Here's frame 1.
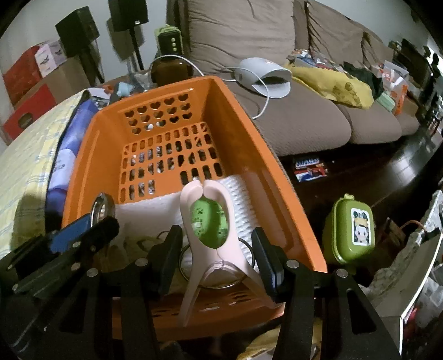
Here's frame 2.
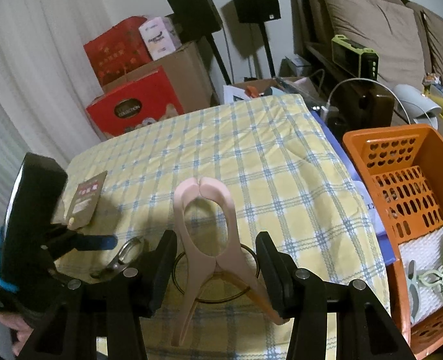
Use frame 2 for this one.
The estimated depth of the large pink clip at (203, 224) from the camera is 7.9 inches.
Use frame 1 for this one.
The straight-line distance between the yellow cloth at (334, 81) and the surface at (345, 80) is 2.0 inches.
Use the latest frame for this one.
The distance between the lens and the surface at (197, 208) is 8.5 inches.
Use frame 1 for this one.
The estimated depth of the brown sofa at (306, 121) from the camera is 18.5 inches.
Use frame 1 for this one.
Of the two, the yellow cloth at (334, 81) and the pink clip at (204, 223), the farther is the yellow cloth.
